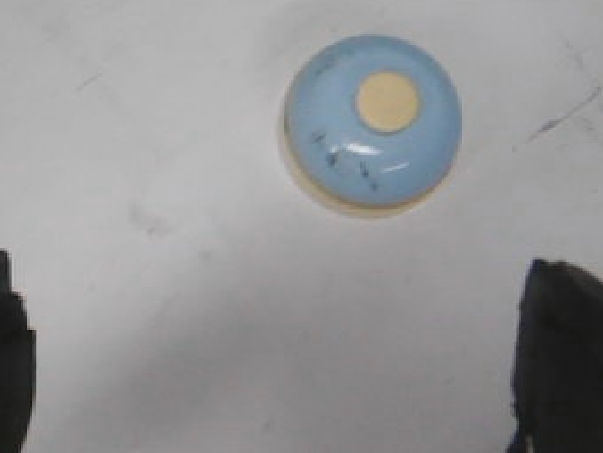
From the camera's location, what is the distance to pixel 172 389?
0.959ft

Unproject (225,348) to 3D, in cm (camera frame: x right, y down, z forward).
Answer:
(-2.5, 4.0, 29.6)

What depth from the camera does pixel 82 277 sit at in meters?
0.294

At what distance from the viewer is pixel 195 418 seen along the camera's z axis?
29.2 centimetres

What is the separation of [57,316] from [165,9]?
112 millimetres

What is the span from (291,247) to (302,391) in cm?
4.7

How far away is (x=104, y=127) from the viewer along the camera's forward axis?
0.300 m

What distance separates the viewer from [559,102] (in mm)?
317

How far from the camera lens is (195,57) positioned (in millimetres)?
306

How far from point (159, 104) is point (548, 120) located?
0.140 meters

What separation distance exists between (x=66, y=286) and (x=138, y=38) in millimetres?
89

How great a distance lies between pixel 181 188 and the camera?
0.986ft

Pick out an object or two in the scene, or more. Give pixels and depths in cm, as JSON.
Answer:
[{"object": "cream button", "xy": [386, 104], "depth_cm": 26.6}]

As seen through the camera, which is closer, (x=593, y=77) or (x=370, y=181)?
(x=370, y=181)

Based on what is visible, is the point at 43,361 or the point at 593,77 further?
the point at 593,77

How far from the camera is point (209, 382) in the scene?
0.964 feet

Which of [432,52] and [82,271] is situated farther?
[432,52]

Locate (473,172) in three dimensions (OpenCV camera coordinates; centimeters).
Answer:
(6.1, -1.9, 31.1)
